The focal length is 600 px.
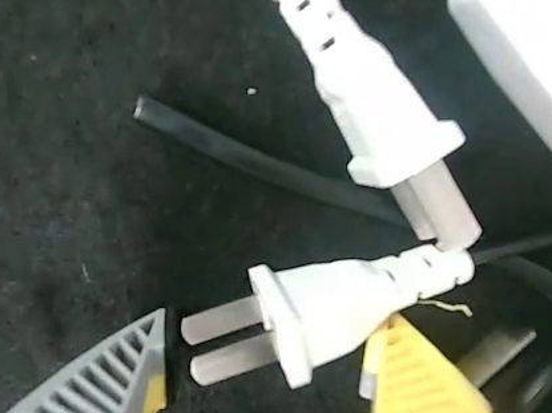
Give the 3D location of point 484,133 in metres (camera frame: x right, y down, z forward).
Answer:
(0.038, -0.013, 0.119)

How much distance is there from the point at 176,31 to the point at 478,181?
63mm

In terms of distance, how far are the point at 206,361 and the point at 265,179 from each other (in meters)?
0.036

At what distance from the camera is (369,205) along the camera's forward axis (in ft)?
0.390

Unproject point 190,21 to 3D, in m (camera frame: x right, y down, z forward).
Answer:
(-0.015, -0.033, 0.111)

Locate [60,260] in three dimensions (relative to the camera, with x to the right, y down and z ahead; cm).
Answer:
(-4.3, 1.1, 11.6)

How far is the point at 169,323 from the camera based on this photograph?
0.390 feet

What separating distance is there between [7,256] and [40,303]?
1.1 cm

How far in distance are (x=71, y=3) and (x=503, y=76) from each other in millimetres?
77

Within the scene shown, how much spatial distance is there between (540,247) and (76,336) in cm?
9.3

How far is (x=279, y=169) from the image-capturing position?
0.116m

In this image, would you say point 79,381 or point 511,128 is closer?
point 79,381

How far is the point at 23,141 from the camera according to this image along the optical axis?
0.111 metres

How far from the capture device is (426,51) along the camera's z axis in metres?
0.115

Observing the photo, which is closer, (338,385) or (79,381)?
(79,381)

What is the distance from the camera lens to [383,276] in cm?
10.7

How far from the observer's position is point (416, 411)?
0.098 meters

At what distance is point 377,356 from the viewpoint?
0.111 m

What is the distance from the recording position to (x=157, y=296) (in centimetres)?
11.9

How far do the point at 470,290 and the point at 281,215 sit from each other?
4.1 cm
